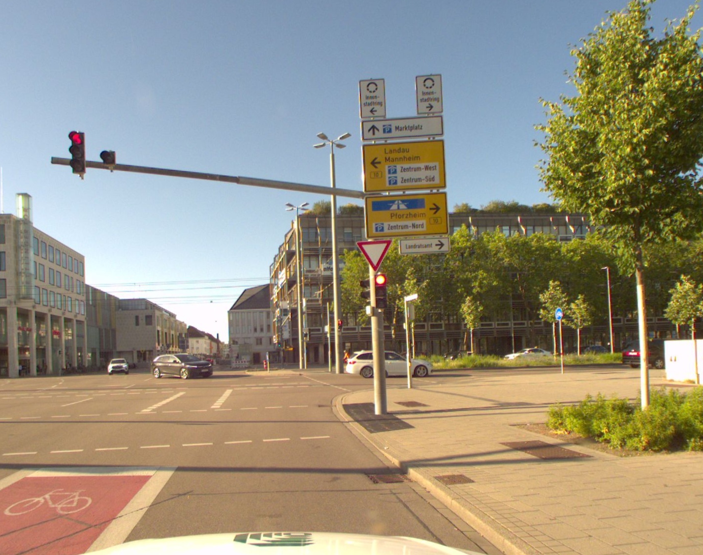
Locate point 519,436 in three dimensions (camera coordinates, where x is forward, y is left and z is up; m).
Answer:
(7.87, -2.59, -2.51)

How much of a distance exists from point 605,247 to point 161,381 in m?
22.8

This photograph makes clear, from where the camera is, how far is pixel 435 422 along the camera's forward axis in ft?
31.4

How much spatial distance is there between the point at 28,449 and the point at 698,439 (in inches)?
375

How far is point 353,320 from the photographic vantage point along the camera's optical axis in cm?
6862

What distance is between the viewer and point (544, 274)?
247ft

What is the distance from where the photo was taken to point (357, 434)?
8.54m

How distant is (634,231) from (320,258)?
5930 centimetres

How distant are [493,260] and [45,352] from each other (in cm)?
6299

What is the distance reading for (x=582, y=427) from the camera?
25.1 feet

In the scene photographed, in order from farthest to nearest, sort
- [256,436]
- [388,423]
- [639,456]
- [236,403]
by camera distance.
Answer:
1. [236,403]
2. [388,423]
3. [256,436]
4. [639,456]

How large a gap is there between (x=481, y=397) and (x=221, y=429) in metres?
7.99

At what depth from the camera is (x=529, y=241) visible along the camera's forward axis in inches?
2602

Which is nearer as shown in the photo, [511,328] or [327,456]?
[327,456]

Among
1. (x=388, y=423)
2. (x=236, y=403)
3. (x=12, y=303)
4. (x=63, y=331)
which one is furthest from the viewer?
(x=63, y=331)

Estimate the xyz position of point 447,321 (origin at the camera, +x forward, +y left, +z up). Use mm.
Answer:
(75617, -13847, -6907)

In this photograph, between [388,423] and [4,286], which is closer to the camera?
[388,423]

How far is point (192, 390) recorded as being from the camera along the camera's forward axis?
18.7 m

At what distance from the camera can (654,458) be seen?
6.14 meters

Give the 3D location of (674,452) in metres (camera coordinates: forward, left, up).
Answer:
(6.49, -3.93, -2.19)

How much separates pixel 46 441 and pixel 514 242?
196ft

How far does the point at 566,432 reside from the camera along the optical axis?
8.03 m

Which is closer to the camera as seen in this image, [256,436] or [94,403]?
[256,436]
